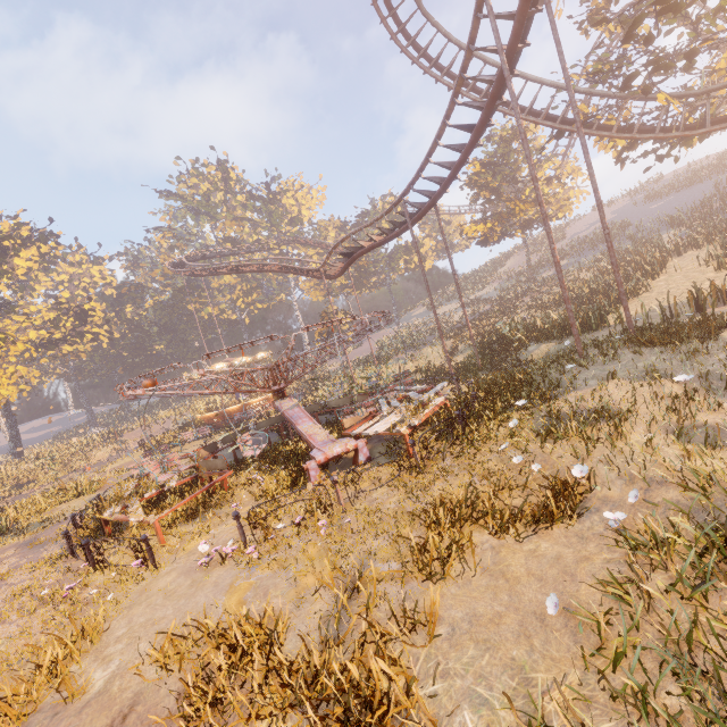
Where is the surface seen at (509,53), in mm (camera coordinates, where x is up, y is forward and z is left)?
(10319, 12117, -4866)

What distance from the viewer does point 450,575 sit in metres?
4.45

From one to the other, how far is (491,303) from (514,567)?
41.1 m

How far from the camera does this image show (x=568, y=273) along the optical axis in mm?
36469

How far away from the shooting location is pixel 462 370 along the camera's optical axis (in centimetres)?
2200

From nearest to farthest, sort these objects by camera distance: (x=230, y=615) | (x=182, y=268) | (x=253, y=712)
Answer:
1. (x=253, y=712)
2. (x=230, y=615)
3. (x=182, y=268)

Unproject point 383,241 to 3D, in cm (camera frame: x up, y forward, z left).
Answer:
(700, 2084, -114)

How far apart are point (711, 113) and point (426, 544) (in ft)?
92.2

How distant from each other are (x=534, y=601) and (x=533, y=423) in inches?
208

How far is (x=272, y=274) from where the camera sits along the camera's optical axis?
210ft

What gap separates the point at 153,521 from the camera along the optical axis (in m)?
8.27

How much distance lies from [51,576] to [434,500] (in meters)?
9.18

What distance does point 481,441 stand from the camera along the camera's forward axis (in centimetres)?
894

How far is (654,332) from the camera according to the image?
35.6 feet

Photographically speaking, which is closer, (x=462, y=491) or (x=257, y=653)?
(x=257, y=653)

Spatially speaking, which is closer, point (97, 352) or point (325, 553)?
point (325, 553)

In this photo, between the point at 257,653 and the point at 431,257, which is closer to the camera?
the point at 257,653

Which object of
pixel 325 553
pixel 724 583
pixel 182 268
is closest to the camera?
pixel 724 583

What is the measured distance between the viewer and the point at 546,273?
131ft

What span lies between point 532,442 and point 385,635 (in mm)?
4877

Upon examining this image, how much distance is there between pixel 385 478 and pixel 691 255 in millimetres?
28326

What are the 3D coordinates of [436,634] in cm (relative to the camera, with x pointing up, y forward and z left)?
(-288, 387, -78)

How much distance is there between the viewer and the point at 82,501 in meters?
16.5
